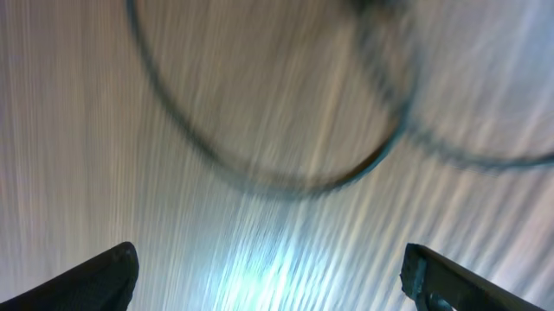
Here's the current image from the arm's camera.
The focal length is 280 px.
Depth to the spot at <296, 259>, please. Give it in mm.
183 mm
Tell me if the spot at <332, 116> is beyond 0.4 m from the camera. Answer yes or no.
no
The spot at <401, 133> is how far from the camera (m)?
0.145 m
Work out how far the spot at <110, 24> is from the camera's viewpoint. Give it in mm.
186 mm
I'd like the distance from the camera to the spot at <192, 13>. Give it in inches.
6.5 in
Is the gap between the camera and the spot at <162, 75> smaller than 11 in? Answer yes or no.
yes
